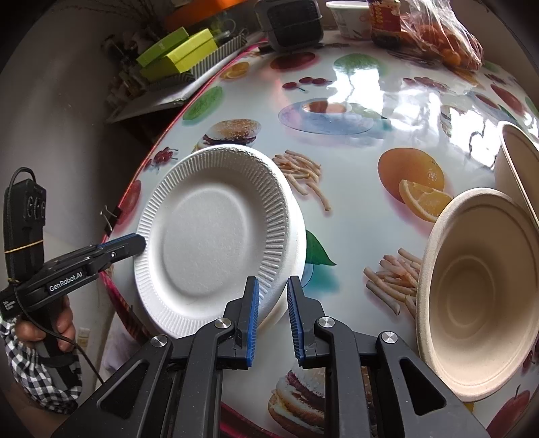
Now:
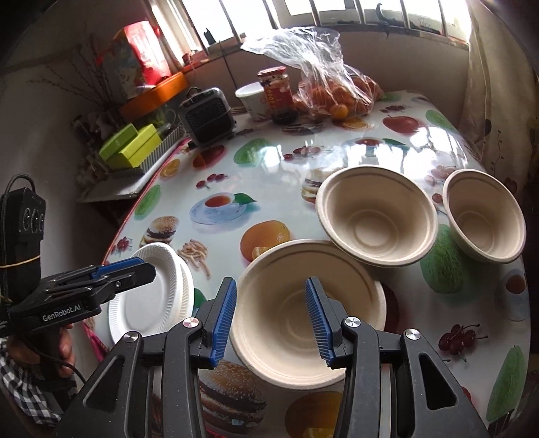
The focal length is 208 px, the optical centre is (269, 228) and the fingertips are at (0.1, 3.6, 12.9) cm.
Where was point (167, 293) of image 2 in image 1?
[260, 228]
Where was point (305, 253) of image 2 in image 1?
[493, 209]
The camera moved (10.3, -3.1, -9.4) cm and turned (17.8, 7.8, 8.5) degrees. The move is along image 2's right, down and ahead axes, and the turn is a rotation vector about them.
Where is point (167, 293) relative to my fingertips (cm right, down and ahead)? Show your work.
In image 1: (260, 228)
Lens distortion: too large to triangulate
Estimated depth ≈ 23.0 cm
Right of the camera ≈ -12.7 cm
Down from the camera ≈ 8.1 cm
From the fingertips = (right, down, depth) - fingertips = (-12.7, 8.1, 23.0) - (0.1, 3.6, 12.9) = (-12.8, 4.5, 10.1) cm
Between the fingers? no
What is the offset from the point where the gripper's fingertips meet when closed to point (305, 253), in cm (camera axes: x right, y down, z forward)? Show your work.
In image 1: (493, 209)
Lens distortion: too large to triangulate
Estimated depth ≈ 18.9 cm
Right of the camera = (x - centre x) × depth / focal length = (305 - 269) × 18.9 / 208 = 3.3 cm
Down from the camera = (y - centre y) × depth / focal length = (253 - 228) × 18.9 / 208 = 2.3 cm
From the fingertips = (right, down, depth) - fingertips = (3.3, 2.3, 18.9) - (0.1, 3.6, 12.9) = (3.2, -1.3, 6.0) cm
Between the fingers? no
